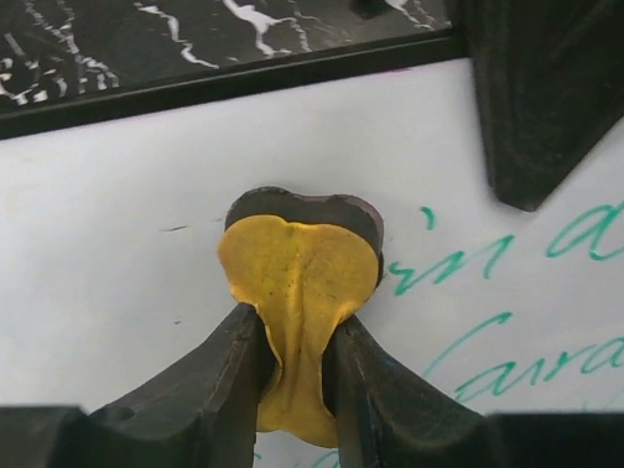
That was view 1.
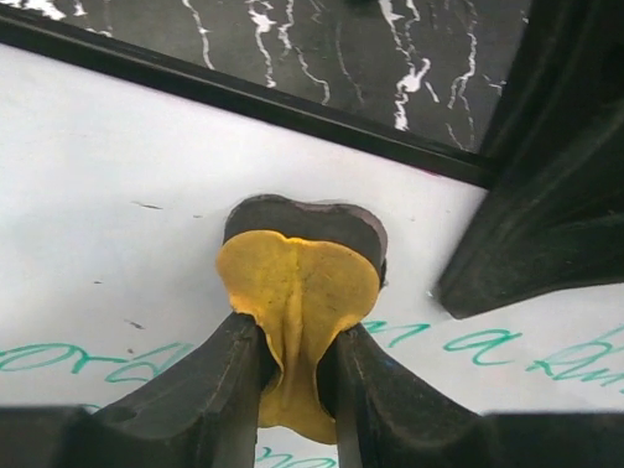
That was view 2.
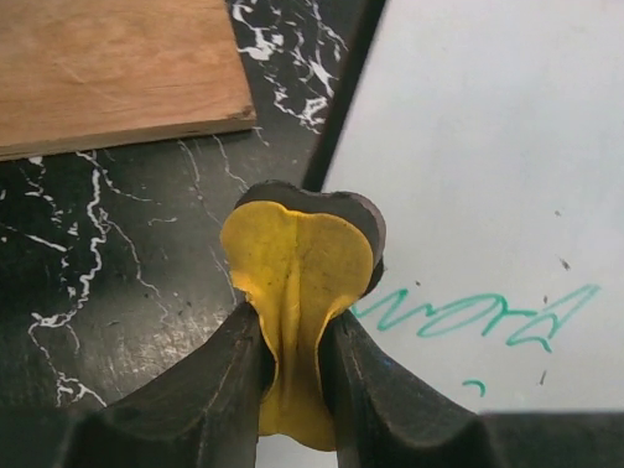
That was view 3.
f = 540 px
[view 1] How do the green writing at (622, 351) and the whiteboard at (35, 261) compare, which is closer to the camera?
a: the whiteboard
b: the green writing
a

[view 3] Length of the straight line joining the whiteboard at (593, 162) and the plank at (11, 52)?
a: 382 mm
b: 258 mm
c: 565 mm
b

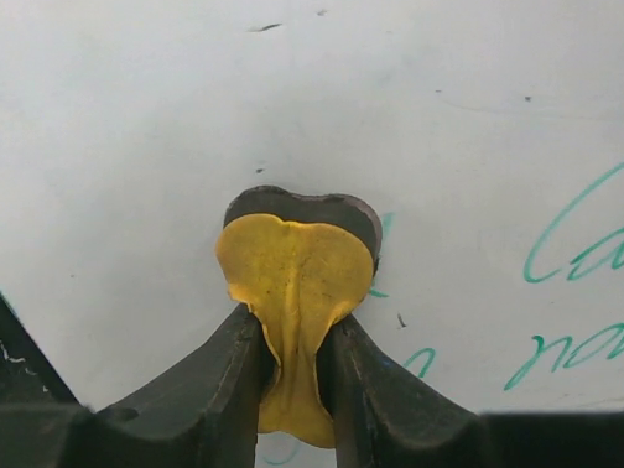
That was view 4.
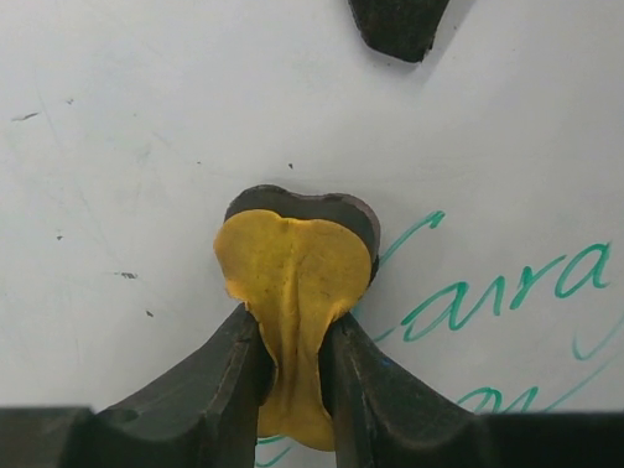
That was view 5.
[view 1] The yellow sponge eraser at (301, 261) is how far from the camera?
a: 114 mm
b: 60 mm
a

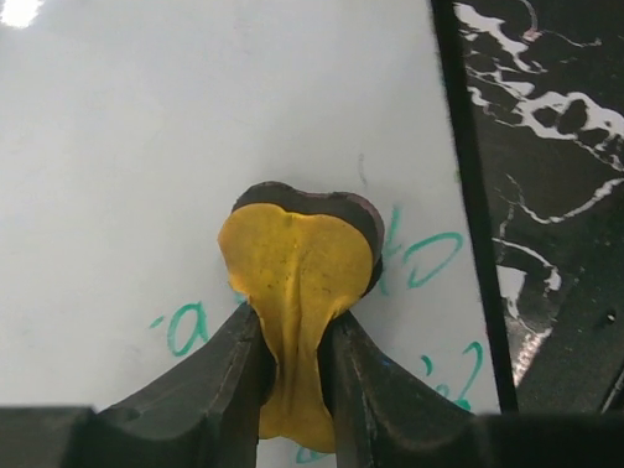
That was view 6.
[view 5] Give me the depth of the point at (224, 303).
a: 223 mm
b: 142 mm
b

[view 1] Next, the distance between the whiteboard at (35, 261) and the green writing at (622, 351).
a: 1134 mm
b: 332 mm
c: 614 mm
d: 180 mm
d

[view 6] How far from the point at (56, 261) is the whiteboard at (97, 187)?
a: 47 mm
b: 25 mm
b

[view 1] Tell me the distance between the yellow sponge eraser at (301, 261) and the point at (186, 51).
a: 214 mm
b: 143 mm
a

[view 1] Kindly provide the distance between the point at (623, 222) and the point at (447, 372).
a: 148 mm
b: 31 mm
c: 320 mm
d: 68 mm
d

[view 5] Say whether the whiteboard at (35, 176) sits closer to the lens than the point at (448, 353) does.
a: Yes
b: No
a

